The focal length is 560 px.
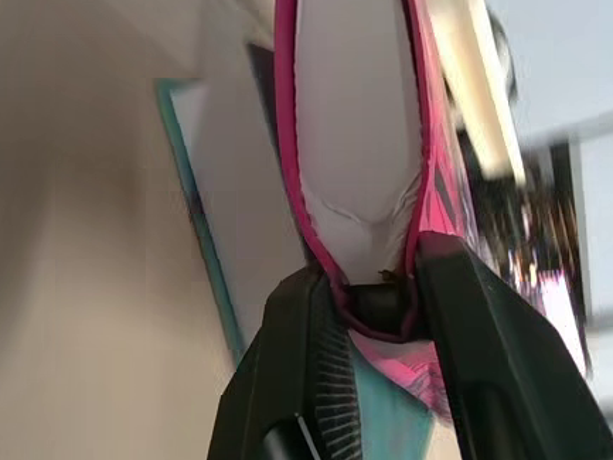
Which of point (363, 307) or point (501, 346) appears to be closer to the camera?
point (501, 346)

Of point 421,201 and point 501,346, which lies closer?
point 501,346

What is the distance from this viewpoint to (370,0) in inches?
4.23

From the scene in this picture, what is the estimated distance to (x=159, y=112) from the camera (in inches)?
6.44

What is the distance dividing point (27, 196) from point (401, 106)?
77 millimetres

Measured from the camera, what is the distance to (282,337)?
0.079 meters

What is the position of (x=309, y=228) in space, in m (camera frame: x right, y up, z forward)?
(0.001, 0.000, 0.099)

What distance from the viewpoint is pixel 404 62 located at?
0.103 meters

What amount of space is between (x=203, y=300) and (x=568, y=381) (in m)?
0.114

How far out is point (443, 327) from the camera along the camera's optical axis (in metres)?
0.071

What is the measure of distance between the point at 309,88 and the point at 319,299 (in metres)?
0.042

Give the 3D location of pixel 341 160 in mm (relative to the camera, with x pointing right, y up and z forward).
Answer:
(6, 12, 100)

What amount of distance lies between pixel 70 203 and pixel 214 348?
0.194 feet

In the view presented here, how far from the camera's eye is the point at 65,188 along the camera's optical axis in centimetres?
12.5

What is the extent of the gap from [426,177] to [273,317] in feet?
0.118

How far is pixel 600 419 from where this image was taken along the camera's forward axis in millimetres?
63

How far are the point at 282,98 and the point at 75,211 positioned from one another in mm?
55

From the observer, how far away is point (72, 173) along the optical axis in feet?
0.419

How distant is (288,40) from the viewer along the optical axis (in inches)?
4.36

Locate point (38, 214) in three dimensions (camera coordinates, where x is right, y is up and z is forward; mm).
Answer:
(-55, 3, 117)
